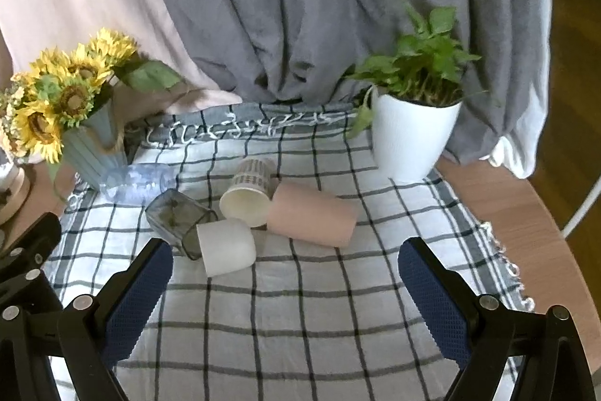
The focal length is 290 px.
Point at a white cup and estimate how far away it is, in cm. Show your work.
Pixel: (228, 246)
Edge pixels: (221, 219), (233, 272)
Apparent size = sqrt((233 - 221)^2 + (272 - 219)^2) = 54 px
Physical size ≈ 6.5 cm
Depth = focal length * physical size / apparent size = 290 * 6.5 / 54 = 34.9 cm
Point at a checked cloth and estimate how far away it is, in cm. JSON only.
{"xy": [281, 332], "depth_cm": 29.1}
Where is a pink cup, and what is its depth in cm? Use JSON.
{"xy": [314, 215], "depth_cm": 35.2}
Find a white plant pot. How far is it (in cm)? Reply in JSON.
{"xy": [414, 136], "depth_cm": 38.3}
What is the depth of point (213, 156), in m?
0.536
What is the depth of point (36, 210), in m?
0.450
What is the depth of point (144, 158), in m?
0.547
